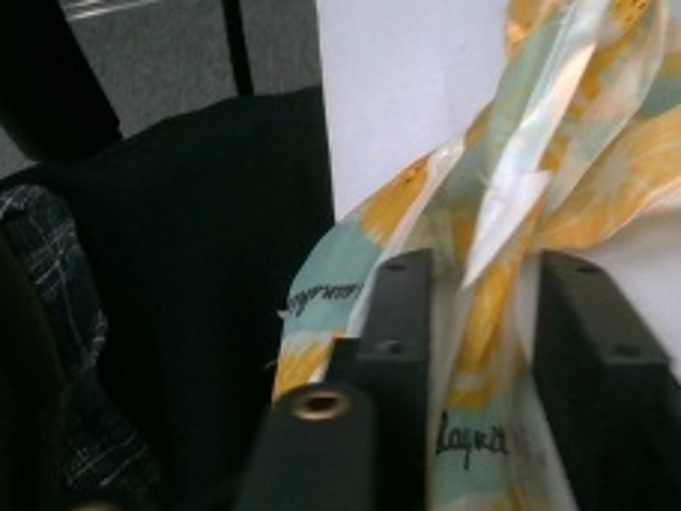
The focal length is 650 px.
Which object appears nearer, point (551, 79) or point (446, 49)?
point (551, 79)

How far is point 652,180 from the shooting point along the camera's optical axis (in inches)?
4.19

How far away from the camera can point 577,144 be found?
0.331 ft

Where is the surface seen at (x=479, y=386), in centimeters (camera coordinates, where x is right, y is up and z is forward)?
(2.0, -1.9, 9.3)

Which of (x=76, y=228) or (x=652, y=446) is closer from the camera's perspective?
(x=652, y=446)

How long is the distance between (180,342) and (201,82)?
1056 mm

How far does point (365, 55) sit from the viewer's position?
16.7 centimetres

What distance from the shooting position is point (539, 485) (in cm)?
9.1

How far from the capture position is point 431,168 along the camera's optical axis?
118mm

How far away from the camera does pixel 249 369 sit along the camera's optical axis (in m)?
0.234

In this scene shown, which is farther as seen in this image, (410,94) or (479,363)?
(410,94)

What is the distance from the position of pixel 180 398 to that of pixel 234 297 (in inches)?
1.57

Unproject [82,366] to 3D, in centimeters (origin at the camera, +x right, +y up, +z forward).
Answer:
(-9.0, -3.9, 24.2)

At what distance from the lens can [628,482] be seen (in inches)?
2.75

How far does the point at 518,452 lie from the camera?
0.301 feet

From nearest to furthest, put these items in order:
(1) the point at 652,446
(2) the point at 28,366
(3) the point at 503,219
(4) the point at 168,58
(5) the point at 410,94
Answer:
(1) the point at 652,446 → (3) the point at 503,219 → (5) the point at 410,94 → (2) the point at 28,366 → (4) the point at 168,58

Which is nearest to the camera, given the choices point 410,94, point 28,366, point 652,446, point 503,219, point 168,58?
point 652,446

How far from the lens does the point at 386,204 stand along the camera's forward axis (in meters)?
0.121

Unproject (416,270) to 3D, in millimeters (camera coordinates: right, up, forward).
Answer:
(11, -2, 95)

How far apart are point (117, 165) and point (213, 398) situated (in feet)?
0.376

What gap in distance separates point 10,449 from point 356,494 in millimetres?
189

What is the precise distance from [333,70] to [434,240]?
0.073m

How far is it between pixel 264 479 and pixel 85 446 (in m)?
0.192
